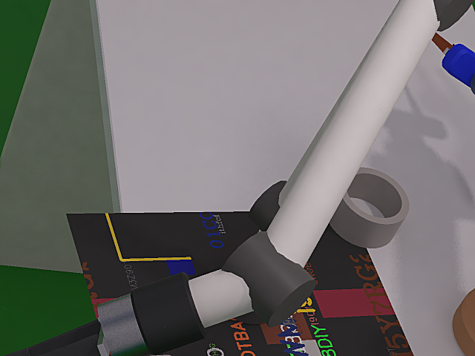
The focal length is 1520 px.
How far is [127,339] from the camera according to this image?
4.552 ft

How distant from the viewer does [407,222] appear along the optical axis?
2005 mm

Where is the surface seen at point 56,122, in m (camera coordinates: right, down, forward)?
(-0.299, -0.092, 2.515)

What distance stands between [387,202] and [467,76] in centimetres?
20.0

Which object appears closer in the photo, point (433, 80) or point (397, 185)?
point (397, 185)

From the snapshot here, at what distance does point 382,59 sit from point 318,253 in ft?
1.60

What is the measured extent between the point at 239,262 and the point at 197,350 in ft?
1.22

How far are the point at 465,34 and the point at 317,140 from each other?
773 mm

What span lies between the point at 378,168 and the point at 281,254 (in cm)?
68.5

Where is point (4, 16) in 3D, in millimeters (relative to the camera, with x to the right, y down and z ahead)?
(-494, -342, 3230)

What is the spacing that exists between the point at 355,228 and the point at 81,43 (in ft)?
2.20

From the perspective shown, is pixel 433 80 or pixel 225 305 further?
pixel 433 80

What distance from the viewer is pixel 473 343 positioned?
1.85 meters

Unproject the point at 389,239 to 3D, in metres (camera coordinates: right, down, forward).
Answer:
(0.194, 0.078, 1.953)

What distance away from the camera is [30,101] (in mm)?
2473

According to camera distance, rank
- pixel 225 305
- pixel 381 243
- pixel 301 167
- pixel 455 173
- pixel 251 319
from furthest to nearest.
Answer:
1. pixel 455 173
2. pixel 381 243
3. pixel 251 319
4. pixel 301 167
5. pixel 225 305

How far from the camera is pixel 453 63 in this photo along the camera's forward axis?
1996mm

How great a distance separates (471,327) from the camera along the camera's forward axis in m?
1.86

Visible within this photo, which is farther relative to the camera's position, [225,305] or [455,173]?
[455,173]

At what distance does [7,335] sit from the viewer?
266.3 centimetres

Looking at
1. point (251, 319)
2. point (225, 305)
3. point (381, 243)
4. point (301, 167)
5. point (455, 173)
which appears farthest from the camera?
point (455, 173)

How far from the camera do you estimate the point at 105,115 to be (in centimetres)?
197.8

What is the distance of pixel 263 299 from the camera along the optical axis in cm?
138.2
